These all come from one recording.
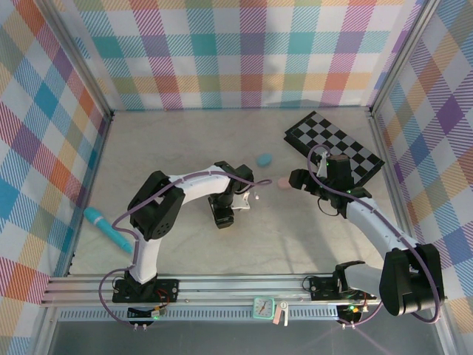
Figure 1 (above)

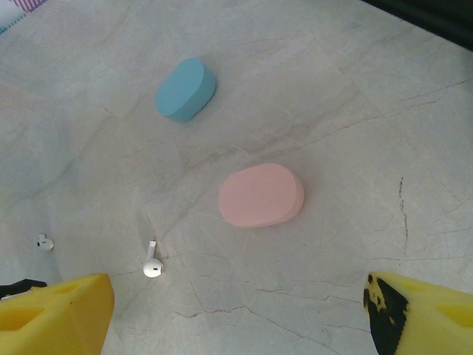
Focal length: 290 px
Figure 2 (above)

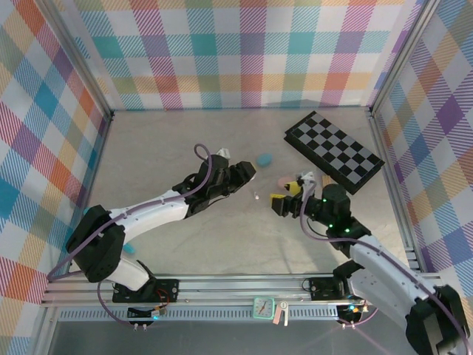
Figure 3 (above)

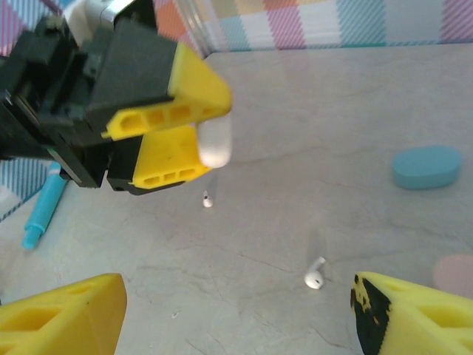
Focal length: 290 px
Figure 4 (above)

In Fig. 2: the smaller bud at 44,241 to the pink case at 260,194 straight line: 29 cm
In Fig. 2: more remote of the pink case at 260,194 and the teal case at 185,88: the teal case
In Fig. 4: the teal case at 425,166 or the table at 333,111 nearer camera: the teal case
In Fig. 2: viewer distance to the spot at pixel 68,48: 43 cm
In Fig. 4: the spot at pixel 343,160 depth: 36 cm
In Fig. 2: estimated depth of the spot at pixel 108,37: 38 cm
